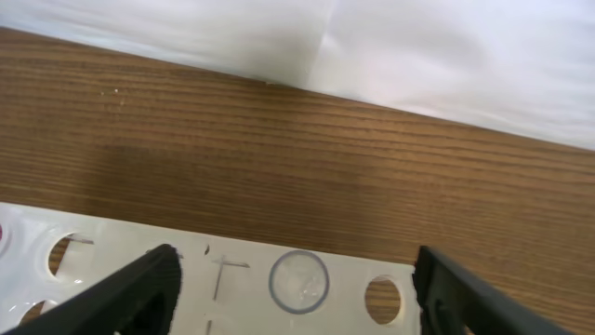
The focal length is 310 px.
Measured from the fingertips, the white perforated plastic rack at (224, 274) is 5 in away.
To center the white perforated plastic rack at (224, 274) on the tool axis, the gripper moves 2 in left and 3 in down.
